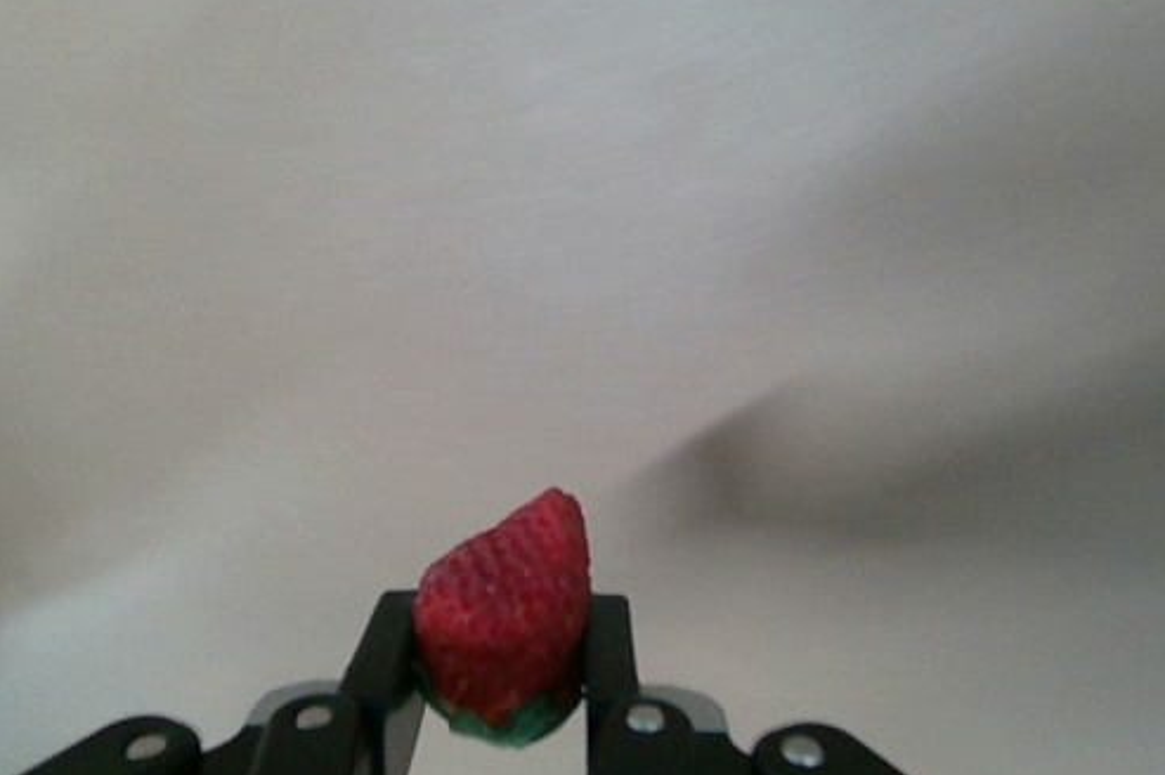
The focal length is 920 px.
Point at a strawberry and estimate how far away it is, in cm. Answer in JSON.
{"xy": [502, 606], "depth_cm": 13.8}
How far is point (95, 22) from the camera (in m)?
0.248
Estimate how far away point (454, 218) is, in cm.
22.2
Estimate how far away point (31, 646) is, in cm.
32.5
